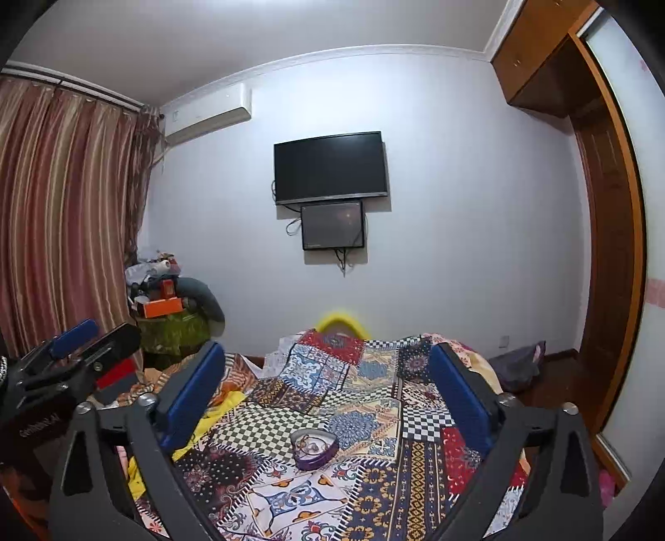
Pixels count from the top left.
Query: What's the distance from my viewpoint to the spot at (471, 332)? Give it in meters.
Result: Depth: 1.547 meters.
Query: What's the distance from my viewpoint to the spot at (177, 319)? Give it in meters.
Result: Depth: 1.534 meters.
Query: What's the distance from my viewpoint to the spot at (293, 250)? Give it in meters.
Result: Depth: 1.727 meters.
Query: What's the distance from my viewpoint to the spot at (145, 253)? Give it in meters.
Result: Depth: 1.860 meters.
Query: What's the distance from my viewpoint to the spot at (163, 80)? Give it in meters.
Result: Depth: 1.419 meters.
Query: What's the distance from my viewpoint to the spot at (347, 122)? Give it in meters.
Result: Depth: 1.542 meters.
